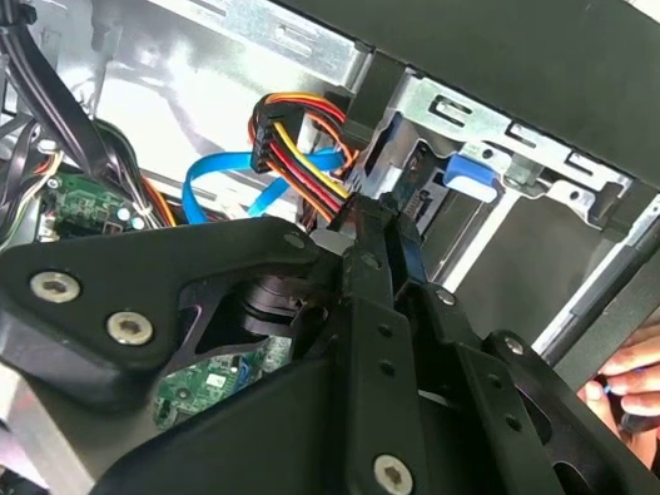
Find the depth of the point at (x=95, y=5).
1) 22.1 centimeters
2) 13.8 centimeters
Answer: 1)
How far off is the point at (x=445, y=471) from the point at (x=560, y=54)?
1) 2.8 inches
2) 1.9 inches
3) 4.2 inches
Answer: 3)
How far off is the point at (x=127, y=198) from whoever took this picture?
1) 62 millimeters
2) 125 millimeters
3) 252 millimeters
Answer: 3)
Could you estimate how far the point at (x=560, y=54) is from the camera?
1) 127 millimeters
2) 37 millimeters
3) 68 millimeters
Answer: 1)
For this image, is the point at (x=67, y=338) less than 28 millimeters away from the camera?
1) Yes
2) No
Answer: 2)
